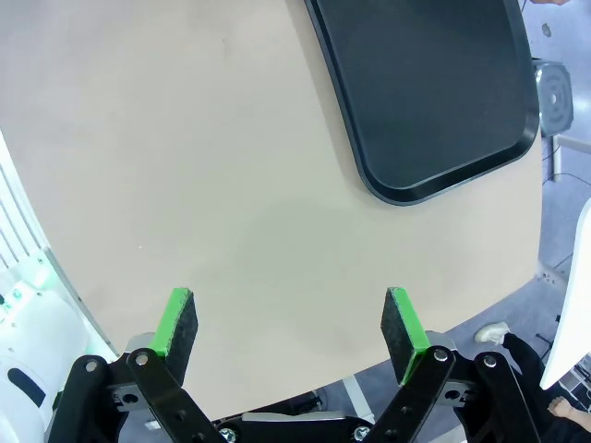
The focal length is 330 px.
Input: I'd like to know the distance between pixel column 394, row 261 and pixel column 127, row 93. Give it in inches.
Output: 12.8
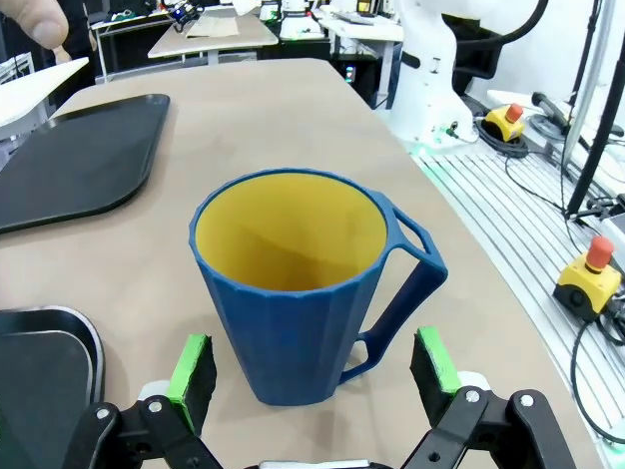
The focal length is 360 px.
Input: I'd like to know the distance between pixel column 187, row 275 and pixel column 168, row 397. Give it in inches.
Output: 7.3
